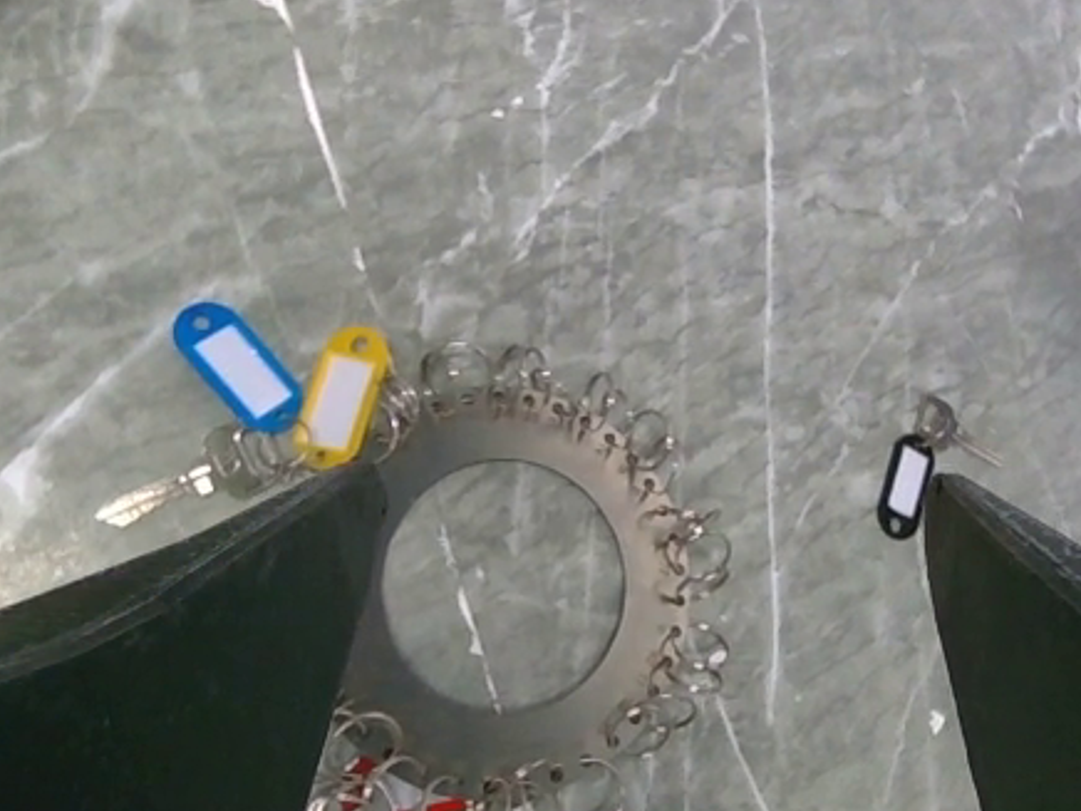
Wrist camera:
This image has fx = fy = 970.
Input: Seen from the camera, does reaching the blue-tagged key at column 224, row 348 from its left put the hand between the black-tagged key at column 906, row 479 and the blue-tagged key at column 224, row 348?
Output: no
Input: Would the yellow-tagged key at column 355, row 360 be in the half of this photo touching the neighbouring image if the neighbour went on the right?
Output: no
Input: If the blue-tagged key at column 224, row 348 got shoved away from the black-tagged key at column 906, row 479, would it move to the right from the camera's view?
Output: no
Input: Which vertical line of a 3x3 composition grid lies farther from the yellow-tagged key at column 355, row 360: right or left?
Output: right
